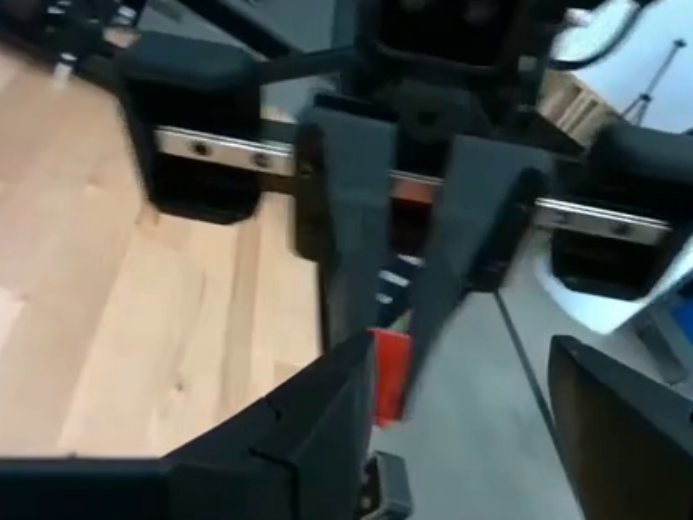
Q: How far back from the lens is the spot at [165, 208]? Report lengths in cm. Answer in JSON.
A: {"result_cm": 20.3}
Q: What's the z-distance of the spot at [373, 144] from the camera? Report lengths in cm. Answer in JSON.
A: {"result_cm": 15.3}
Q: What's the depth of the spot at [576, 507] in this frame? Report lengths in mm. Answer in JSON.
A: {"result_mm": 1978}
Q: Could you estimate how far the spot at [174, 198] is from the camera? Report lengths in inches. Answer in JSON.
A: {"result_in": 8.0}
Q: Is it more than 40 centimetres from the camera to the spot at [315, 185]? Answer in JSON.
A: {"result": false}
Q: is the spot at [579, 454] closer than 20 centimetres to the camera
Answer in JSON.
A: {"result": true}
